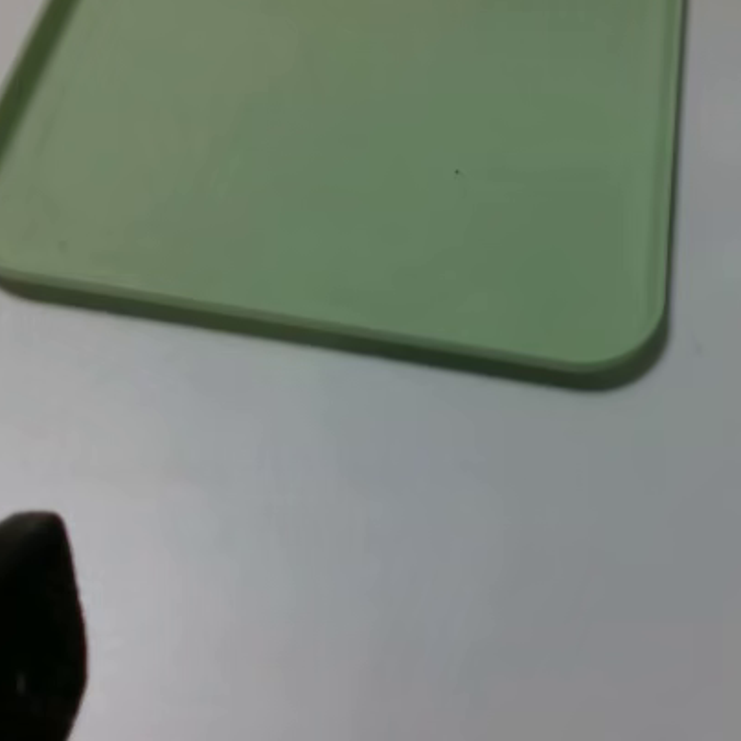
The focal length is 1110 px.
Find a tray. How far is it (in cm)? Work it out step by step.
Location: (342, 100)
Edge pixels: (6, 84), (678, 125)
Size in pixels = √((678 − 6)² + (125 − 84)²) = 673 px
Actual size ≈ 27.2 cm
Depth = focal length × actual size / size in pixels = 1110 × 27.2 / 673 = 44.9 cm
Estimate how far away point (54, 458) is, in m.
0.37
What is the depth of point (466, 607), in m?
0.36
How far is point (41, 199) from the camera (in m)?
0.42
